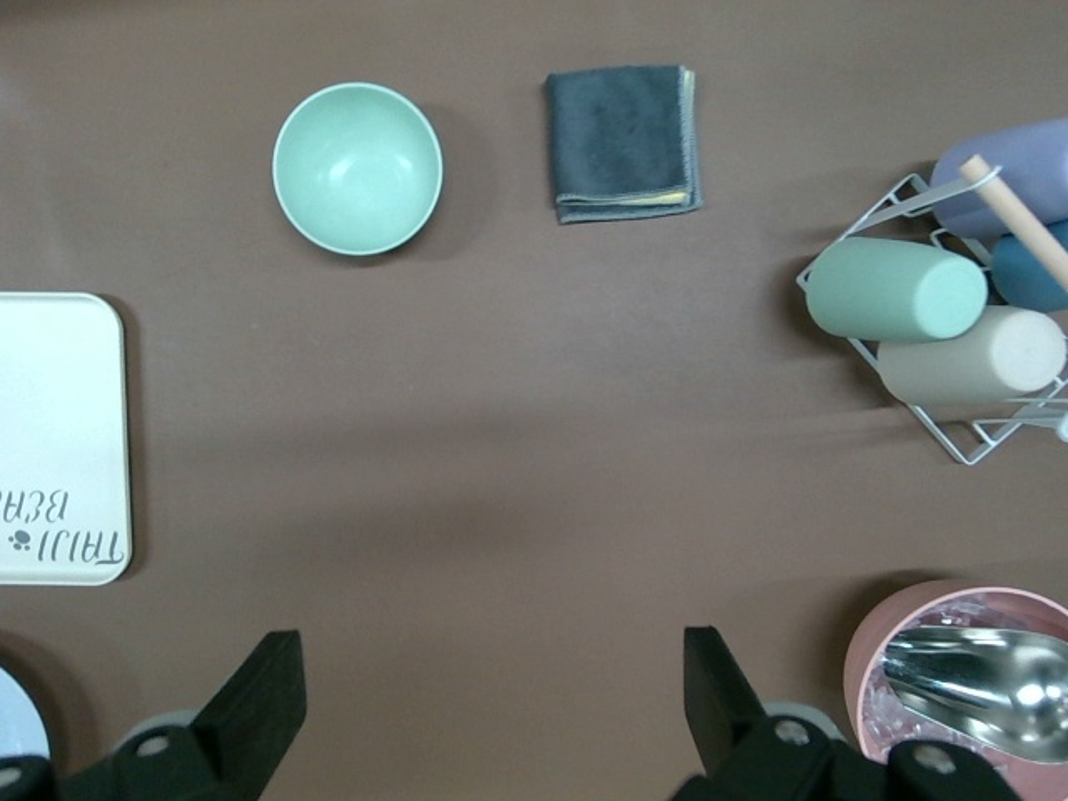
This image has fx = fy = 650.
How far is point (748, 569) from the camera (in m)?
0.584
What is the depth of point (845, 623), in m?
0.586
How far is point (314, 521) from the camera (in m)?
0.589
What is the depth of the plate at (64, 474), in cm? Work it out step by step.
Actual span ≈ 26.5 cm
Opposite edges: (65, 294), (65, 583)
Span in the image = 583 - 294 = 289 px
Depth = focal length * actual span / span in the image = 650 * 26.5 / 289 = 59.6 cm
